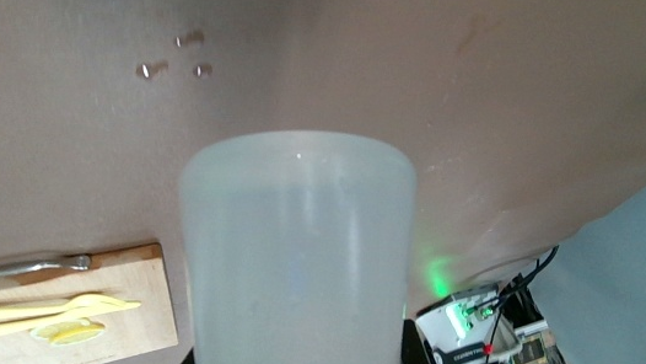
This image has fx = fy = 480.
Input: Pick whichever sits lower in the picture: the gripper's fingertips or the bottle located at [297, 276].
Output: The gripper's fingertips.
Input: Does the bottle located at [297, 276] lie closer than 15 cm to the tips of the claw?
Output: Yes.
